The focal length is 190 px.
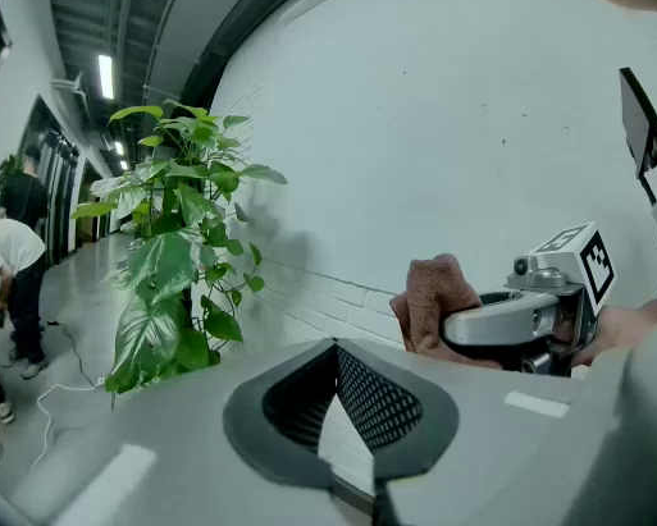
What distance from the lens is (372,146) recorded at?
1.582 feet

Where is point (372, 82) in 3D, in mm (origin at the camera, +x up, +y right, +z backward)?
(581, 138, -464)

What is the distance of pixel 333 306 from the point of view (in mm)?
583

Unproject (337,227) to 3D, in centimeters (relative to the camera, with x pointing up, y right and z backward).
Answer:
(10.7, 2.6, -56.7)

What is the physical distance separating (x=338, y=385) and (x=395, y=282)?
390 millimetres

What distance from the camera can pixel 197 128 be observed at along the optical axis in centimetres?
40.0

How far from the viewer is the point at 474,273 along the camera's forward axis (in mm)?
348

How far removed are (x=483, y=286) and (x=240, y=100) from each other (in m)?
1.805

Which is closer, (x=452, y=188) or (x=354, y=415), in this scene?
(x=354, y=415)

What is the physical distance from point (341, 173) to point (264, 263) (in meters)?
0.495

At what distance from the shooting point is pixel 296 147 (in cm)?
68.3

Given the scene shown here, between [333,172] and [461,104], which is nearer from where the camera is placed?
[461,104]

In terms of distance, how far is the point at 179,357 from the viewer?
0.436 m

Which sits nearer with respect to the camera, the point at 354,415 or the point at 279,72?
the point at 354,415

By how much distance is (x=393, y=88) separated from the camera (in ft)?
1.388

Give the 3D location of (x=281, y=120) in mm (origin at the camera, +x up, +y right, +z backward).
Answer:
(660, -228, -755)

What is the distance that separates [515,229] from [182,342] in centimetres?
86.2

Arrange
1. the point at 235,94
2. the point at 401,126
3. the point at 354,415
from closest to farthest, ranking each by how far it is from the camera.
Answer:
1. the point at 354,415
2. the point at 401,126
3. the point at 235,94

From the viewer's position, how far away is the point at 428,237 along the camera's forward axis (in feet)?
1.336

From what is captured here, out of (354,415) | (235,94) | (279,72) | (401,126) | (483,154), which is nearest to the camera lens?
(354,415)

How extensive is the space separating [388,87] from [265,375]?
706 millimetres

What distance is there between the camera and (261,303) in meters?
0.837

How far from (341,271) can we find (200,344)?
1.548 ft
